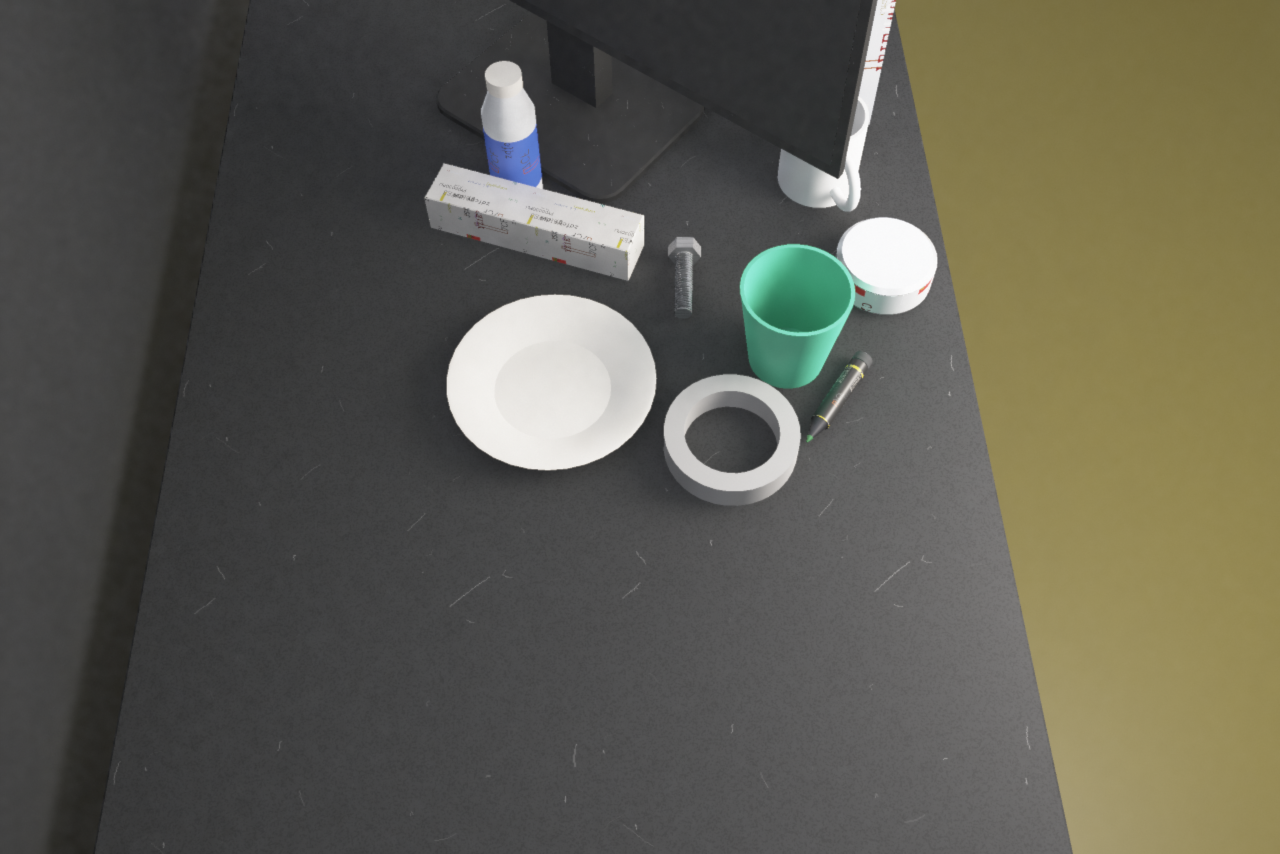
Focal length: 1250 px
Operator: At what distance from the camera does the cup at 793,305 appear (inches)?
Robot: 40.8 in
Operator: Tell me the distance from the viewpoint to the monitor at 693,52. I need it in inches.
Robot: 40.3 in
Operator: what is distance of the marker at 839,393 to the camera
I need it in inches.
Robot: 39.7 in
